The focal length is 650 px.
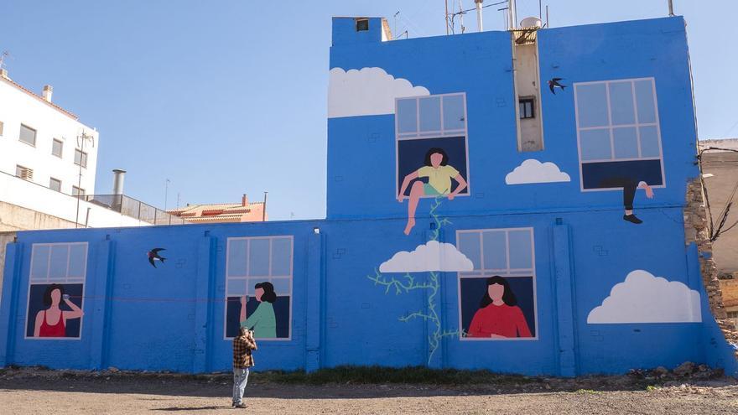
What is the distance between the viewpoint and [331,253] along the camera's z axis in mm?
16734

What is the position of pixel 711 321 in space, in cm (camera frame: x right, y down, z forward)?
(762, 254, 1451)

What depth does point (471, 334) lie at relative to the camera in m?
15.7

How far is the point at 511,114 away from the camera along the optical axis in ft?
54.5

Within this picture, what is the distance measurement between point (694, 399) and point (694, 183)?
5.83m

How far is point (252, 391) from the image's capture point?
47.2 ft

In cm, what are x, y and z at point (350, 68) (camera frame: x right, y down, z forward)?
(-49, -377, 1767)

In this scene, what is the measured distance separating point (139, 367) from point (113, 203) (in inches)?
718

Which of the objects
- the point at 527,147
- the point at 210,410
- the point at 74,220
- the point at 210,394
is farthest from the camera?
the point at 74,220

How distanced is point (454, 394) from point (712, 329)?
19.6ft

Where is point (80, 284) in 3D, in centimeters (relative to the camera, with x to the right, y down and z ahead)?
(-793, 212, 1795)

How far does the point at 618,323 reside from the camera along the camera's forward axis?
15172 mm

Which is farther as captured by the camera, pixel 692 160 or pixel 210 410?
pixel 692 160

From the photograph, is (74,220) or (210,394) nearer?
(210,394)

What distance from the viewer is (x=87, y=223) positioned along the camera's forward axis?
98.2 ft

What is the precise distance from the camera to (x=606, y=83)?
16.4 m

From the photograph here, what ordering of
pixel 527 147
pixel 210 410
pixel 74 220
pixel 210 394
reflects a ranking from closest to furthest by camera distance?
pixel 210 410 → pixel 210 394 → pixel 527 147 → pixel 74 220

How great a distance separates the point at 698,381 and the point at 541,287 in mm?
3796

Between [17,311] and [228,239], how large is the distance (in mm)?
6487

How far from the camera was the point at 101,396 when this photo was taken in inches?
540

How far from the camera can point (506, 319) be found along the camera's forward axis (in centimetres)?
1562

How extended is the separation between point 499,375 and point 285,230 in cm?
649

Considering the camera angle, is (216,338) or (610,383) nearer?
(610,383)
